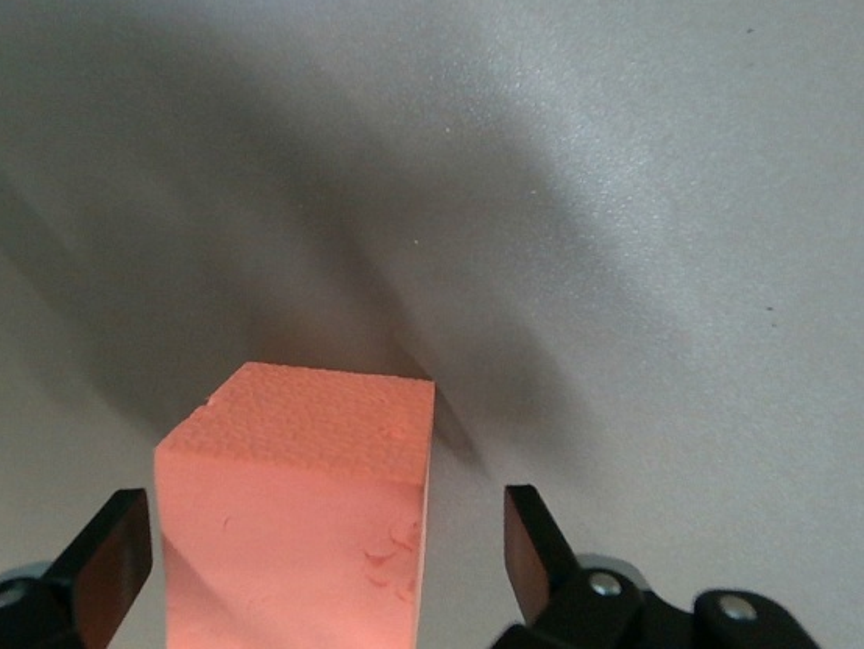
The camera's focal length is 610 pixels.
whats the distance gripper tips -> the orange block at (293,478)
Distance from the claw tips to the orange block at (293,478) is estimated at 4.3 centimeters.
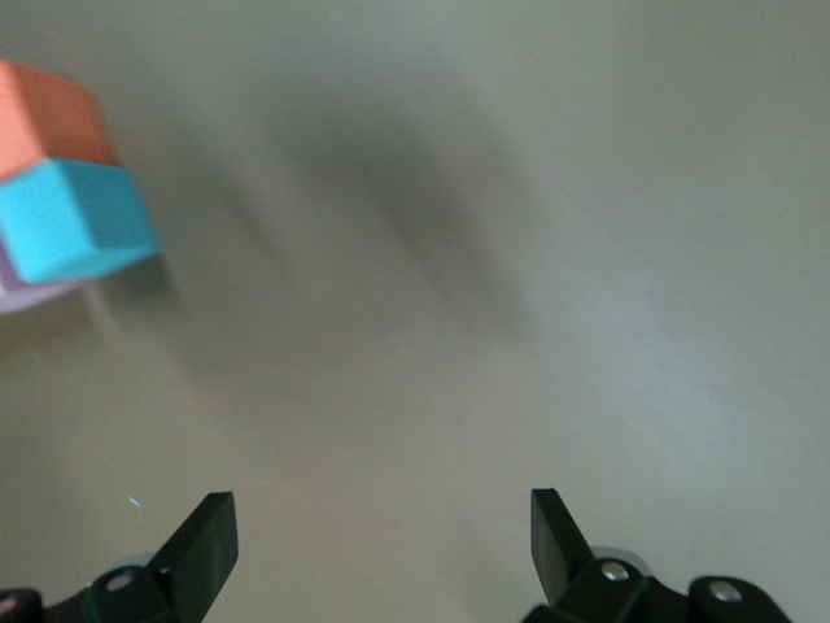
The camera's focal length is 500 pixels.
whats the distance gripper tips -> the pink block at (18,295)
Distance from the claw tips to the pink block at (18,295) is estimated at 34.8 centimeters.
